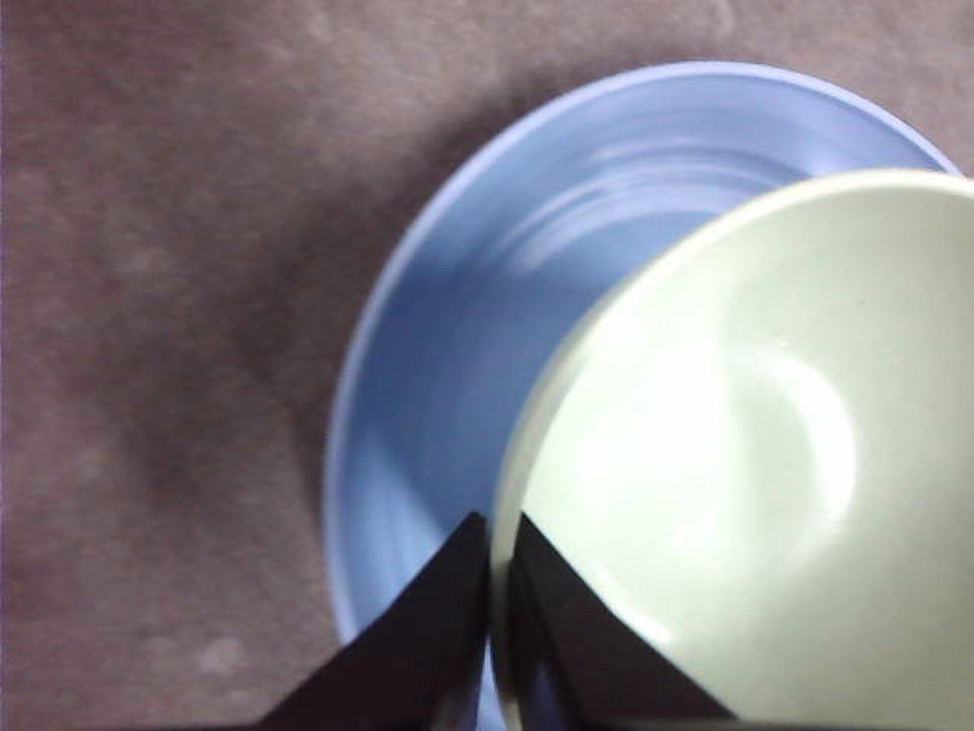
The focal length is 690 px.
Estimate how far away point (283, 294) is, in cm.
16.4
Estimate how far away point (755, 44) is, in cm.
20.0
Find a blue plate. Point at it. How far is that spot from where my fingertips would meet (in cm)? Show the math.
Where the fingertips would meet: at (503, 532), depth ≈ 12.3 cm
Blue plate: at (620, 166), depth ≈ 17.3 cm
Ahead = object depth − fingertip depth = 17.3 − 12.3 = 5.0 cm
Right of the fingertips ≈ 3.0 cm
Down from the fingertips ≈ -8.0 cm
Distance = √(ahead² + right² + down²) = √(5.0² + 3.0² + (-8.0)²) = 9.9 cm
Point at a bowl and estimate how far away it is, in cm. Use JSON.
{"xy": [741, 453], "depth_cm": 15.9}
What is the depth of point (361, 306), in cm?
16.8
